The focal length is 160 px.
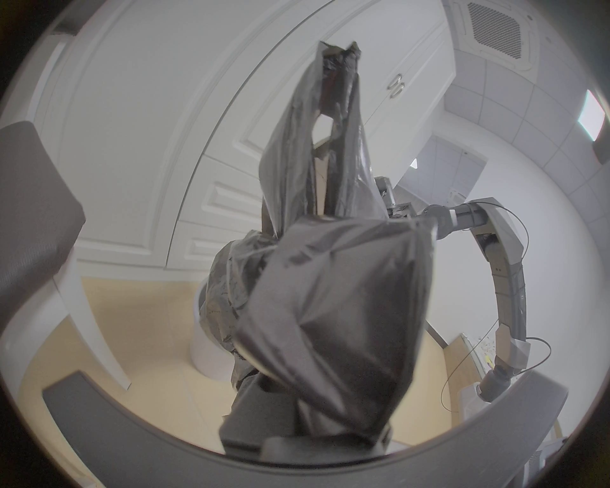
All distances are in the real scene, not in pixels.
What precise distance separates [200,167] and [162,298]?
1.364 ft

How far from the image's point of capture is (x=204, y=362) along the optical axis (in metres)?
0.287

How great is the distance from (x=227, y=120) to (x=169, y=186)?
200mm

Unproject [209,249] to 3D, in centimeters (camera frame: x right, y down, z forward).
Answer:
(-30.9, 1.4, 49.0)

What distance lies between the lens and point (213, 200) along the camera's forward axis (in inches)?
15.63

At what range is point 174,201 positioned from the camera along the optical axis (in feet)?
1.082

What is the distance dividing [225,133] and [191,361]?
22.70 inches

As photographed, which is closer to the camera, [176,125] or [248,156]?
[176,125]

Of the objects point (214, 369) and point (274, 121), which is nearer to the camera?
point (214, 369)

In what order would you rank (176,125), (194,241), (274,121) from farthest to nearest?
(194,241) > (274,121) > (176,125)

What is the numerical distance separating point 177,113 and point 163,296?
50.8cm

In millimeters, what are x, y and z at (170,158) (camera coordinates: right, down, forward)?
(-288, -185, 265)

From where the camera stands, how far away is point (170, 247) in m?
0.395

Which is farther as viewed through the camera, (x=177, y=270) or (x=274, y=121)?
(x=177, y=270)

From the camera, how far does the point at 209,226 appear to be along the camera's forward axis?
43.8cm

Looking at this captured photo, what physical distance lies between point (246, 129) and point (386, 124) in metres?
0.588

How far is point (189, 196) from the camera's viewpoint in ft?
1.142

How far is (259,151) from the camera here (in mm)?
382

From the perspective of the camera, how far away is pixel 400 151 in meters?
0.746

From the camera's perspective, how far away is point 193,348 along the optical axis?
0.978ft

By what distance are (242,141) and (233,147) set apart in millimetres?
27

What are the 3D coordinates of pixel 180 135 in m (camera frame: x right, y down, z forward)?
(-0.256, -0.225, 0.248)

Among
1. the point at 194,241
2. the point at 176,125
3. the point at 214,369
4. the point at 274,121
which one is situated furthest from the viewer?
the point at 194,241
